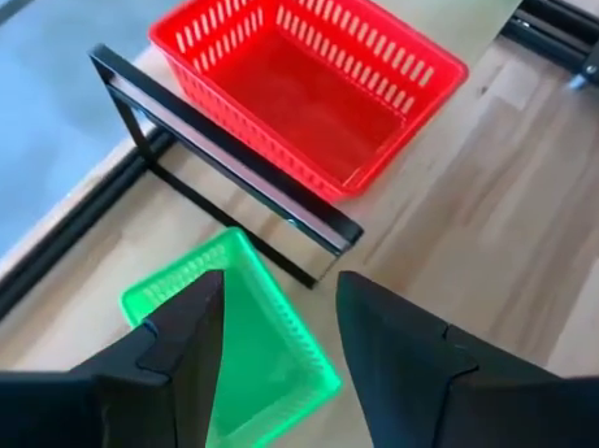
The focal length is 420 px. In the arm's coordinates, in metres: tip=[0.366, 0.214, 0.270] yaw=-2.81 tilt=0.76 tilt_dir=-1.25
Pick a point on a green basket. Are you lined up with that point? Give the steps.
Green basket: pixel (247, 338)
Spot straight below the gripper: (260, 369)
Offset right in the picture ≈ -0.011 m
Offset up in the picture ≈ 0.026 m
Picture right, in the arm's axes = (cos(yaw), sin(yaw)) = (cos(-2.81), sin(-2.81)) = (-0.946, -0.326)
Picture up, in the arm's axes = (-sin(yaw), cos(yaw)) = (0.326, -0.946)
Move = offset right × picture right + offset up × picture up = -0.011 × (-0.946, -0.326) + 0.026 × (0.326, -0.946) = (0.019, -0.021) m
New position = tip + move = (0.366, 0.214) + (0.019, -0.021) = (0.385, 0.193) m
Distance to move = √(0.019² + (-0.021)²) = 0.028 m
Lined up (within 0.02 m)? 0.028 ≥ 0.02, so no
